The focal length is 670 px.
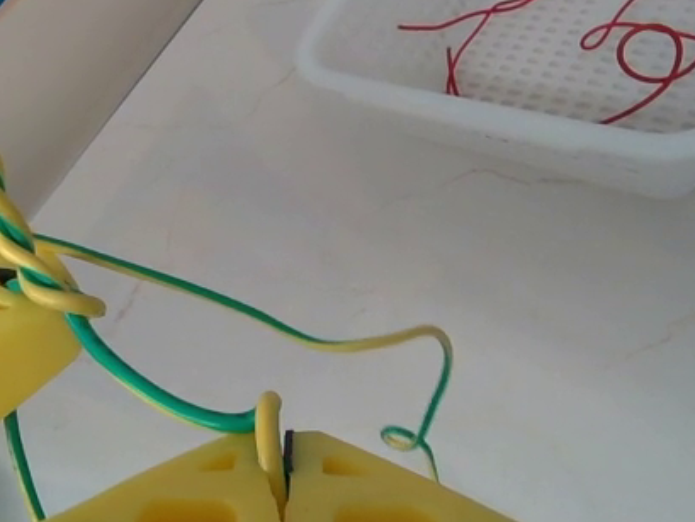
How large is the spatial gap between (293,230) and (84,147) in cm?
35.8

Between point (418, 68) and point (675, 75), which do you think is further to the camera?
point (418, 68)

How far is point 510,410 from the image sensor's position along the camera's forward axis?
37.0 centimetres

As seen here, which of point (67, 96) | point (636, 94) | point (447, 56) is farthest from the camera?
point (67, 96)

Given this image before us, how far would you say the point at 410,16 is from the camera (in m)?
0.469

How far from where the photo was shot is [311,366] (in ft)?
1.421

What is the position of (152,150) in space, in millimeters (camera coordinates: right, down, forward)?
(-185, -105, 614)

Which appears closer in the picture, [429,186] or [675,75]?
[675,75]

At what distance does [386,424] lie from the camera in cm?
39.4

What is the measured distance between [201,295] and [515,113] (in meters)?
0.269

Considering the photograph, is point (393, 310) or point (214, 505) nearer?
point (214, 505)

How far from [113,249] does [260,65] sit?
8.47 inches

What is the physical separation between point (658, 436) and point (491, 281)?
0.119m

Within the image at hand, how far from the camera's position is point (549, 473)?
1.141 ft

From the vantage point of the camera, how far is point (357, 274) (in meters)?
0.452

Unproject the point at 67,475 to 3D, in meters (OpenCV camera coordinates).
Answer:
(-0.203, 0.156, 0.473)

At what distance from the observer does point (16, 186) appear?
0.699 metres

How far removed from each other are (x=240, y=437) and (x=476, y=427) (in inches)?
12.00

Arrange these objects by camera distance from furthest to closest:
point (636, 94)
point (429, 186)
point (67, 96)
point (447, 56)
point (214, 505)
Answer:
point (67, 96), point (447, 56), point (429, 186), point (636, 94), point (214, 505)

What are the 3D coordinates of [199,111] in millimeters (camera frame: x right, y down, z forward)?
(-139, -141, 612)

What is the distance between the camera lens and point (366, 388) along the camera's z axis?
41.0 cm

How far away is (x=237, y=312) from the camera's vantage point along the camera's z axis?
0.479 metres

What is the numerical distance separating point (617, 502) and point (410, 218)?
206 millimetres
